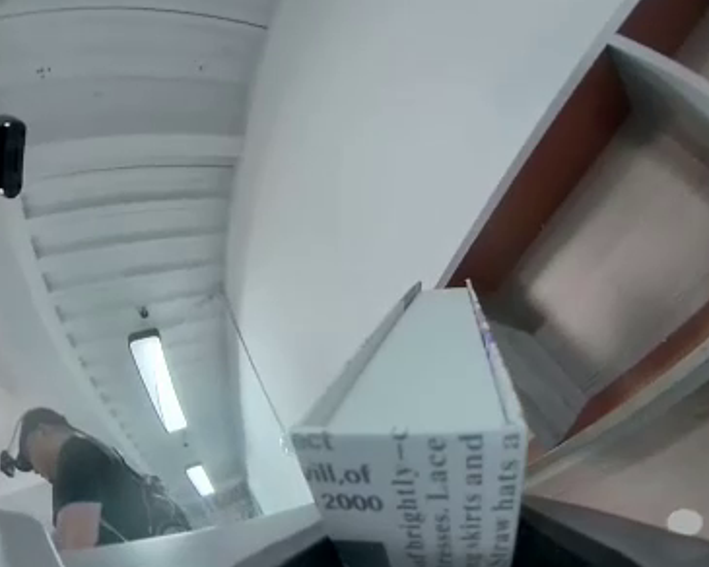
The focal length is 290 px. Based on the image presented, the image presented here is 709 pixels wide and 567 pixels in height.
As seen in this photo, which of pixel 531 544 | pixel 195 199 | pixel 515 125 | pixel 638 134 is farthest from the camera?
pixel 195 199

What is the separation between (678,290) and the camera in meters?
0.202

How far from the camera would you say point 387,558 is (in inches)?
2.24

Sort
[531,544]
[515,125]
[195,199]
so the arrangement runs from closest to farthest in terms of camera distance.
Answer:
1. [531,544]
2. [515,125]
3. [195,199]

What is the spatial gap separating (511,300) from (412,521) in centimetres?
39.2

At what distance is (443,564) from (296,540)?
4.1cm

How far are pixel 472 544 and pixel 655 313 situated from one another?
35.8 centimetres

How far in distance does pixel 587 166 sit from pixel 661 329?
219 millimetres

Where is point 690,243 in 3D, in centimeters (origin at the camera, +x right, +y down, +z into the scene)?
(35.0, -7.2, 19.3)

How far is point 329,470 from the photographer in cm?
5.7

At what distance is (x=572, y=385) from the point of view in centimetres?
29.7

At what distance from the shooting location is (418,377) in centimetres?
7.4

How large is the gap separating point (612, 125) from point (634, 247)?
0.493ft

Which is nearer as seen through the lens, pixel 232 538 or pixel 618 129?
pixel 232 538

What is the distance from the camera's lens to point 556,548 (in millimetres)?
40

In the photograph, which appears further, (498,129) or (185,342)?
(185,342)

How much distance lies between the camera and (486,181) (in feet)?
1.454

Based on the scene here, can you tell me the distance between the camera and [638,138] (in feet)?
0.786

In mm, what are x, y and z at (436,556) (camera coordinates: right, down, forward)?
(17, 70, 53)

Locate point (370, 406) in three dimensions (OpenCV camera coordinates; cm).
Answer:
(0.3, 2.8, 6.3)

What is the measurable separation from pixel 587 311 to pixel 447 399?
355 mm

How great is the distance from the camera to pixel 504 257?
13.74 inches

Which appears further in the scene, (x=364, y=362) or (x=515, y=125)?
(x=515, y=125)
